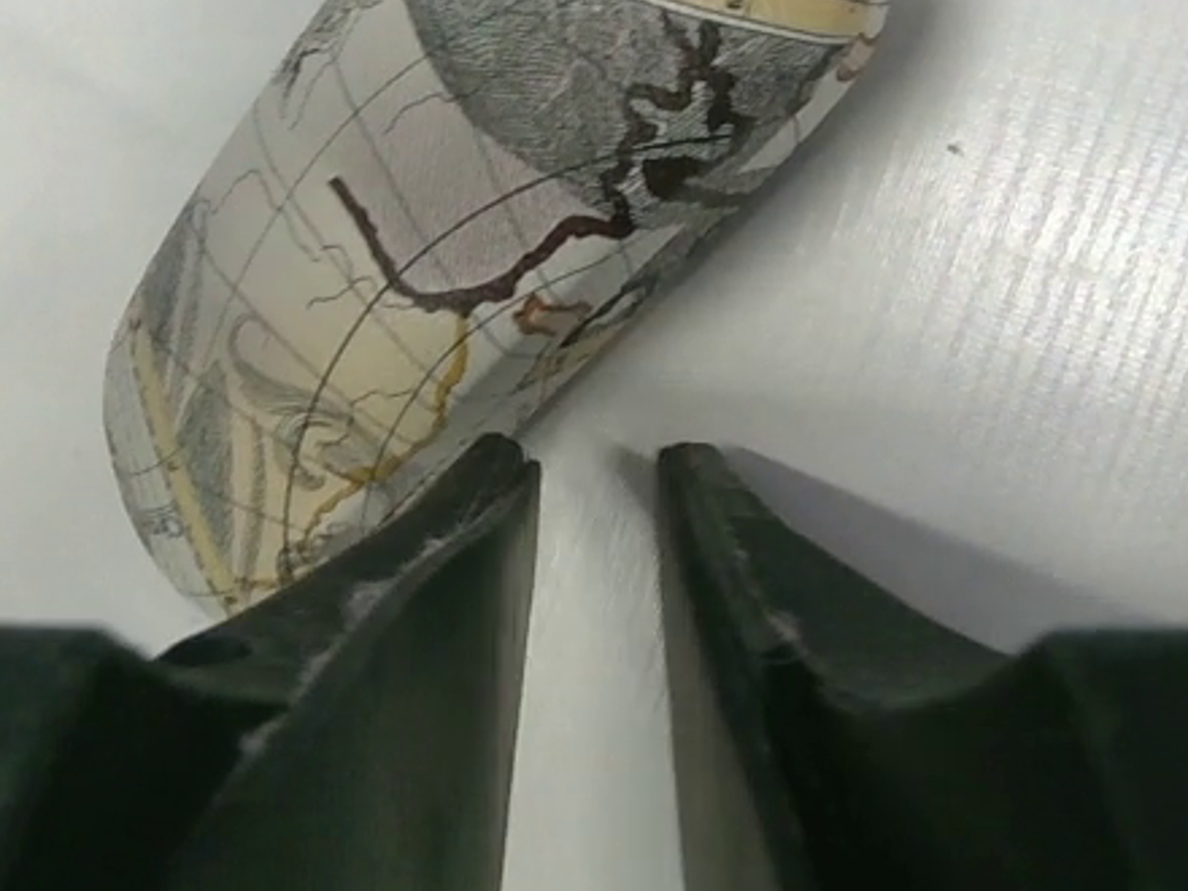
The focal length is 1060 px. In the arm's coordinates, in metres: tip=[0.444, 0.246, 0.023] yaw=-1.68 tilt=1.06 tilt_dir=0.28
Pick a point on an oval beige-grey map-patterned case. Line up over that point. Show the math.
Oval beige-grey map-patterned case: pixel (616, 1)
Where the gripper would land: (640, 461)
Gap right in the image ≈ 0.018 m (measured in the arm's xy plane; from this camera angle, the point appears left of the landing spot)
Gap up in the image ≈ 0.055 m
Image right, in the arm's axes = (cos(yaw), sin(yaw)) = (cos(-1.68), sin(-1.68)) = (-0.109, -0.994)
Image up, in the arm's axes = (-sin(yaw), cos(yaw)) = (0.994, -0.109)
Move = gap right × image right + gap up × image up = 0.018 × (-0.109, -0.994) + 0.055 × (0.994, -0.109) = (0.053, -0.024) m
New position = tip + move = (0.444, 0.246) + (0.053, -0.024) = (0.497, 0.222) m
Distance to move = √(0.053² + (-0.024)²) = 0.058 m
Lined up before moving (within 0.02 m)? 0.058 ≥ 0.02, so no
